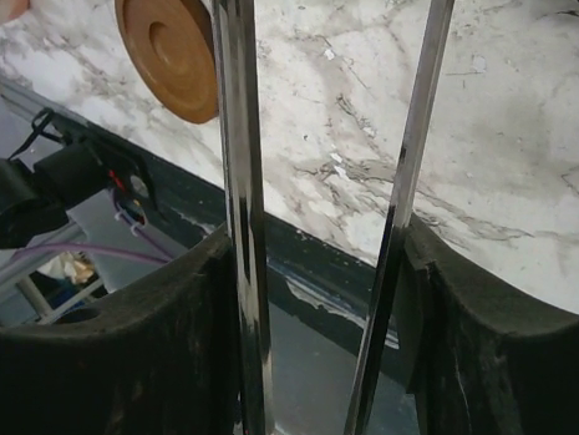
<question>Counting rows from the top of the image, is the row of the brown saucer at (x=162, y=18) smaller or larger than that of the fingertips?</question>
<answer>Smaller</answer>
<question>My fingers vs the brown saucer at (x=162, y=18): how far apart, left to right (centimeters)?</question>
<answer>11.0 cm to the left</answer>
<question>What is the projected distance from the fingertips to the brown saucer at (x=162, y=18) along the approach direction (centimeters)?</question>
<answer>Around 19.3 cm</answer>
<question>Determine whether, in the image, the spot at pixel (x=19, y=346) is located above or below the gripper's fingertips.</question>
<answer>Below</answer>
